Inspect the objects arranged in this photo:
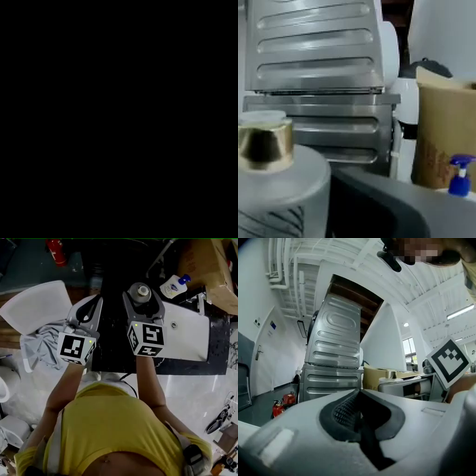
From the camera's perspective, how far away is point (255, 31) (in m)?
0.48

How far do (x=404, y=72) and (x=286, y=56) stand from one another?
0.91 m

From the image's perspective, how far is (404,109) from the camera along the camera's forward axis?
1.22 meters

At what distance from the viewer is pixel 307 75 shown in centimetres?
51.2

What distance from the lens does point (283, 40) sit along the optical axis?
0.49 m

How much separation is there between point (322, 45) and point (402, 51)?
2.10 meters

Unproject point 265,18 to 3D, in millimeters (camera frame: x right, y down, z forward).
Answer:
(-294, -362, 474)

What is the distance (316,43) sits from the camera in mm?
505

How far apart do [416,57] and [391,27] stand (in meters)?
1.59

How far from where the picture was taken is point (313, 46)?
1.657 feet

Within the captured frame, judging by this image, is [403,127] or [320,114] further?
[403,127]

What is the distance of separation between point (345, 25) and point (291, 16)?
0.618 ft

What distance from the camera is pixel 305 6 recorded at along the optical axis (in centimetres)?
48.6

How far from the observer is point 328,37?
507 mm

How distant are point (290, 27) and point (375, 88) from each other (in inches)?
13.44

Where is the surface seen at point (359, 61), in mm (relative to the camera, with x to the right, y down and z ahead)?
(16, -172, 525)

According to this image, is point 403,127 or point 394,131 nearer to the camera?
point 394,131

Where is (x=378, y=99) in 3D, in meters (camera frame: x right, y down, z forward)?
(0.065, -0.057, 0.542)

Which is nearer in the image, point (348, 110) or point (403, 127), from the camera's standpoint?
point (348, 110)

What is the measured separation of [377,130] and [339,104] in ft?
0.45

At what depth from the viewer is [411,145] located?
1.18 metres
